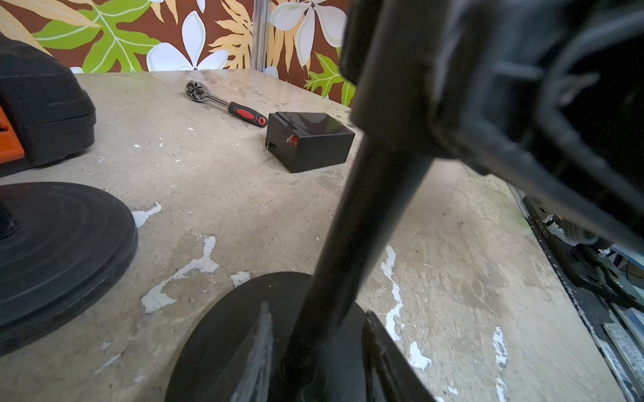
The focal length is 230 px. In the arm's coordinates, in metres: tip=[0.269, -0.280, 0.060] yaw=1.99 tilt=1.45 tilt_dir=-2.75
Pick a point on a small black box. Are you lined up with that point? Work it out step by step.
Small black box: pixel (309, 140)
Where the gripper would land if lowered vertically: (299, 377)
Gap right in the picture ≈ -0.010 m (measured parallel to the ground, though from here the point appears right of the landing spot)
Gap up in the picture ≈ 0.203 m
Picture right, in the arm's axes = (cos(yaw), sin(yaw)) = (cos(1.99), sin(1.99)) = (-0.407, 0.913)
Picture up, in the arm's axes = (-sin(yaw), cos(yaw)) = (-0.913, -0.407)
Move = gap right · picture right + gap up · picture up = -0.010 · (-0.407, 0.913) + 0.203 · (-0.913, -0.407) = (-0.181, -0.092) m
New position = tip + move = (0.269, -0.280) + (-0.181, -0.092) = (0.088, -0.372) m
Distance to move = √((-0.181)² + (-0.092)²) = 0.203 m
Lined up (within 0.02 m)? 0.203 ≥ 0.02, so no
